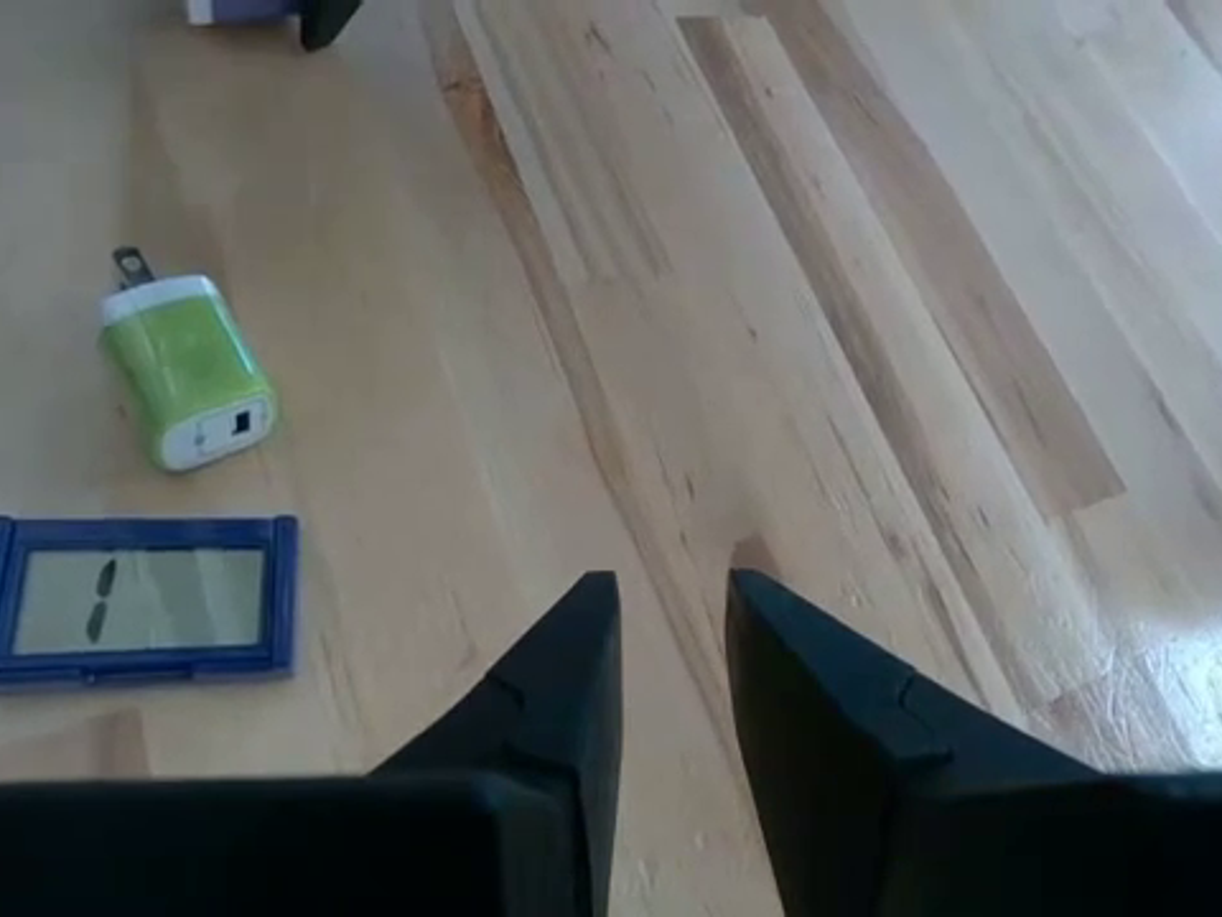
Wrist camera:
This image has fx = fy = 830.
(1) Grasp planning: width of the green charger @ <187, 375>? (Unit: millimetres)
Solution: approx. 26 millimeters
(2) What's the depth to the green charger @ <187, 375>? (Unit: millimetres)
Solution: approx. 181 millimeters
(3) From where this photo was taken, how far away is the blue slab @ <128, 604>? (Unit: millimetres)
Solution: approx. 174 millimeters
